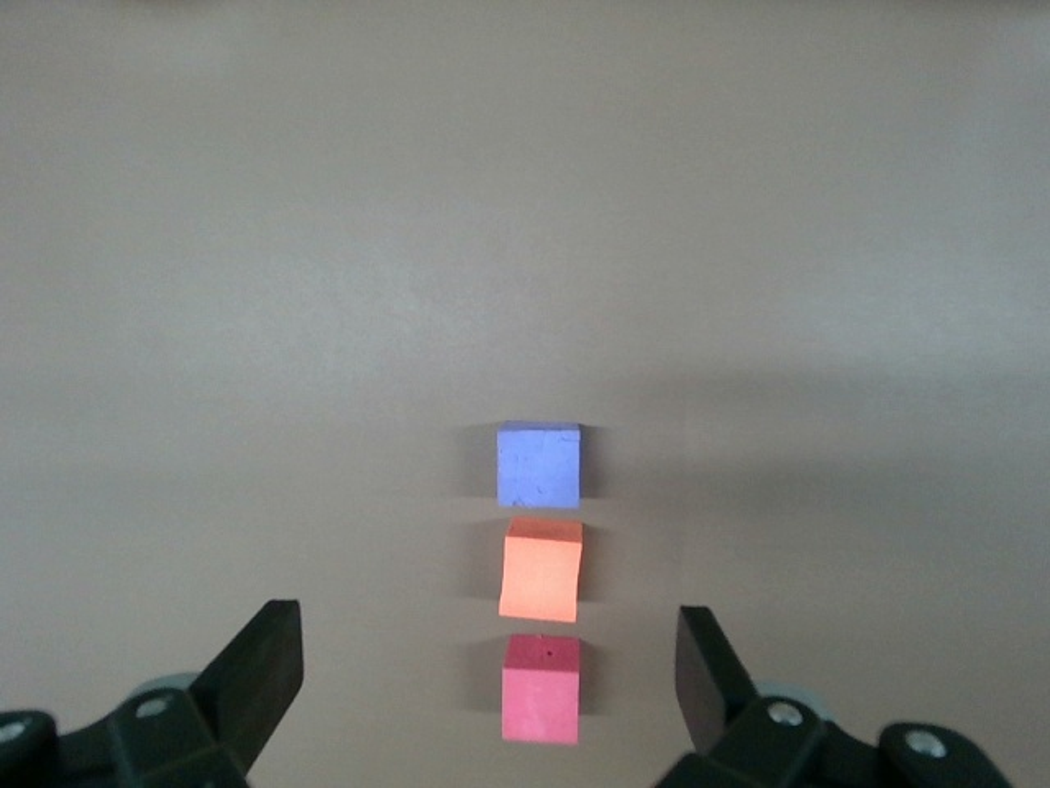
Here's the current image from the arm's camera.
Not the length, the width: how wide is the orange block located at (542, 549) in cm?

approximately 5.7 cm

